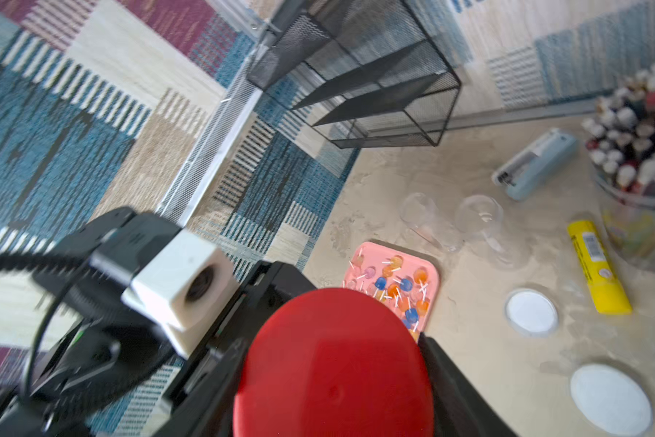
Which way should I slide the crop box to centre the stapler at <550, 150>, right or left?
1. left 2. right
2

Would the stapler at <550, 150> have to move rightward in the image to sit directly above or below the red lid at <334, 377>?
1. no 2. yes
1

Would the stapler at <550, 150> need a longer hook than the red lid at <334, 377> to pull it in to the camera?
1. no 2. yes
2

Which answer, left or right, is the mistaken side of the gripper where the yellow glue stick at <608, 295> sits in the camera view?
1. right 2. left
2

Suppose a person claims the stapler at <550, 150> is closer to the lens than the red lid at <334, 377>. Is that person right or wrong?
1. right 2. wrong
2

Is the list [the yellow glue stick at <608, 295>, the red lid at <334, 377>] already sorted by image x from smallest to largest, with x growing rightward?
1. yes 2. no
2

